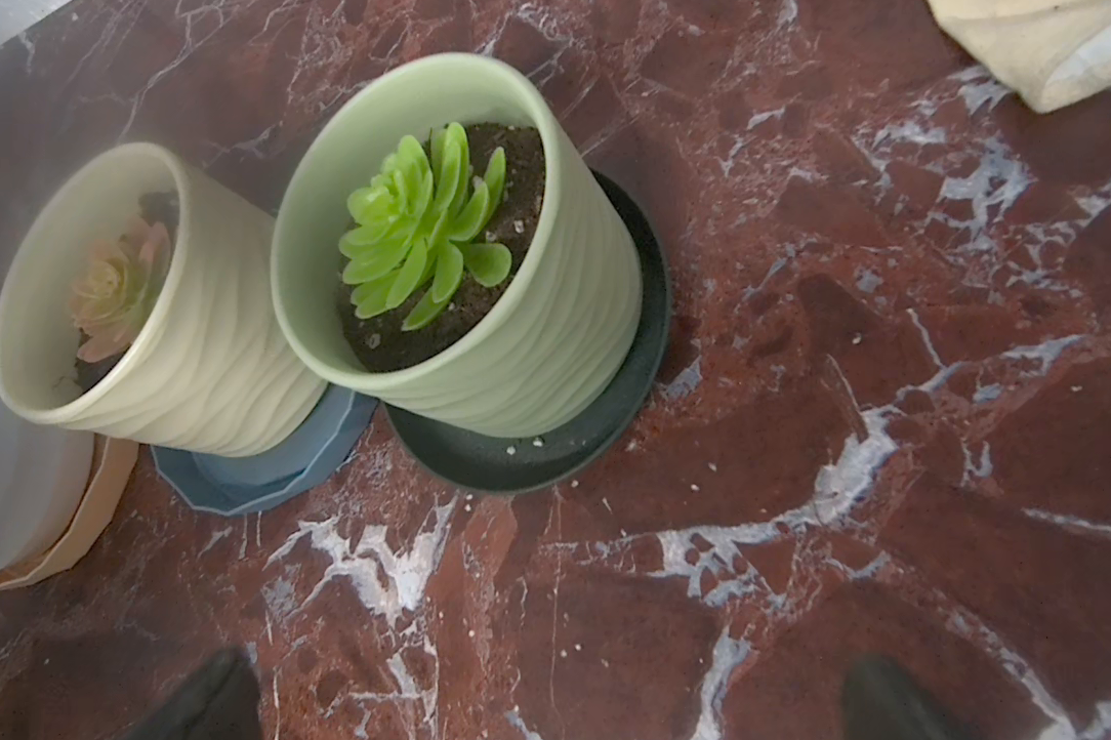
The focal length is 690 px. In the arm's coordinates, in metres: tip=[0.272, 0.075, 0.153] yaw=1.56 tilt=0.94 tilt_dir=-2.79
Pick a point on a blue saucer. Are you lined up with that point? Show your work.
Blue saucer: at (224, 487)
Where the gripper would land, going straight down: (753, 630)
Error right in the picture ≈ -0.235 m
Error up in the picture ≈ 0.051 m
Picture right, in the arm's axes = (cos(yaw), sin(yaw)) = (cos(1.56), sin(1.56)) = (0.011, 1.000)
Picture up, in the arm's axes = (-sin(yaw), cos(yaw)) = (-1.000, 0.011)
Move = error right × picture right + error up × picture up = -0.235 × (0.011, 1.000) + 0.051 × (-1.000, 0.011) = (-0.054, -0.234) m
Goal = tip + move = (0.272, 0.075) + (-0.054, -0.234) = (0.218, -0.159) m
Length of the move = √((-0.054)² + (-0.234)²) = 0.240 m
Lined up (within 0.02 m)? 0.240 ≥ 0.02, so no
